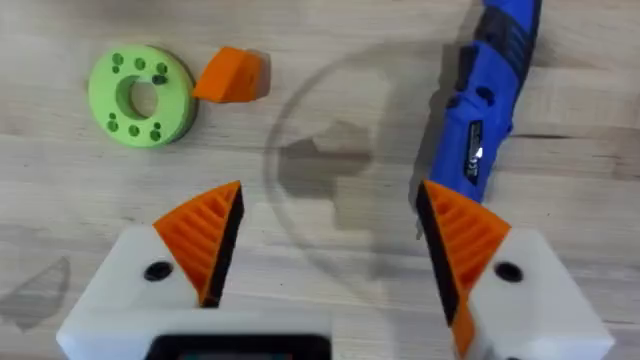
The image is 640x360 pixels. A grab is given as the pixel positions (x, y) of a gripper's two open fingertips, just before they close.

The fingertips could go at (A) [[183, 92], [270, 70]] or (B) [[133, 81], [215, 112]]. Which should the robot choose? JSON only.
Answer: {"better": "A", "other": "slips"}

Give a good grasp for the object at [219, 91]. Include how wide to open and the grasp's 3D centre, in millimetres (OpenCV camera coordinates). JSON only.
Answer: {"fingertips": [[183, 52], [269, 103]], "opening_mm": 72, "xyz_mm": [-72, -71, 268]}

